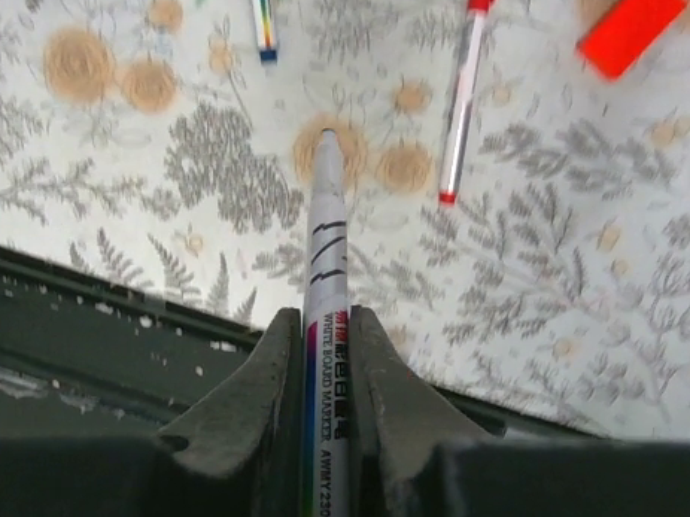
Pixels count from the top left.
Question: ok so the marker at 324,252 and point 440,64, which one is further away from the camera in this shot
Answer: The more distant is point 440,64.

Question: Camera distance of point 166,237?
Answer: Roughly 37.0 centimeters.

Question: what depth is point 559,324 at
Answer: Roughly 37.4 centimeters from the viewpoint.

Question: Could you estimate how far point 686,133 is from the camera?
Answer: 34.6 centimeters or so.

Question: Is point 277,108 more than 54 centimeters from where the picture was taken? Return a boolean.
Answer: False

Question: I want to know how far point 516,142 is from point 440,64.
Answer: Close to 5.9 centimeters.

